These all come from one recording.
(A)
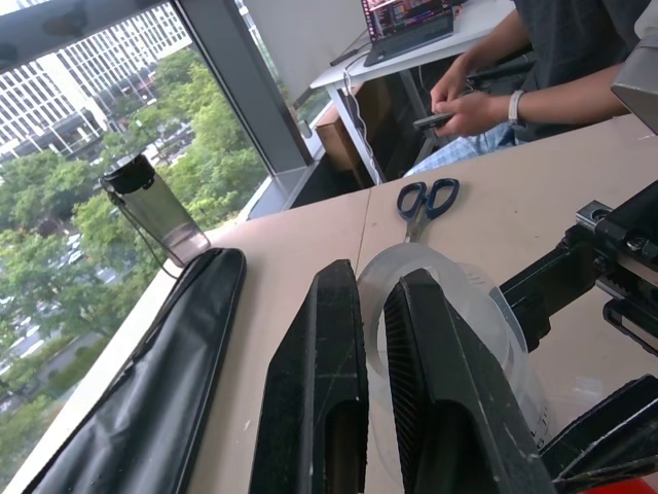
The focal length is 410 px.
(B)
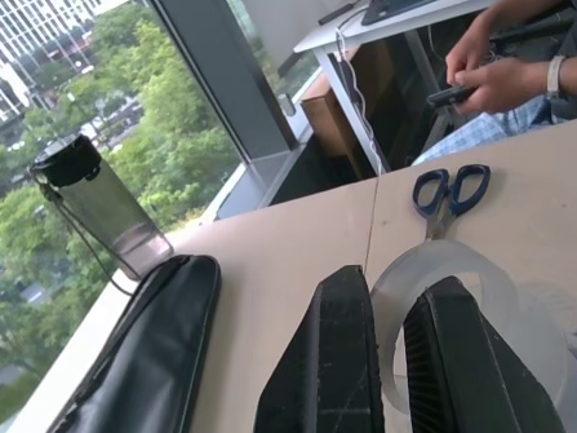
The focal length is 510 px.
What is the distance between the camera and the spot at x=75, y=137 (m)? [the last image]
About 0.585 m from the camera.

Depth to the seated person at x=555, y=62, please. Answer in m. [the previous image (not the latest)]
The camera is 0.637 m from the seated person at x=555, y=62.

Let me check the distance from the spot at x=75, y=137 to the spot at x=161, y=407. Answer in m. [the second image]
The distance is about 0.330 m.

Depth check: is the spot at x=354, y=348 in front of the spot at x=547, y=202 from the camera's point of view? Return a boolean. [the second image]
True

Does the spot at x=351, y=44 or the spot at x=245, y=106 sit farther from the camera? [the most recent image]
I'd go with the spot at x=245, y=106.

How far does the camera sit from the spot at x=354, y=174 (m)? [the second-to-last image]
Somewhere near 1.216 m.

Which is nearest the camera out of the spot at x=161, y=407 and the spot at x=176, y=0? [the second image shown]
The nearer one is the spot at x=161, y=407.

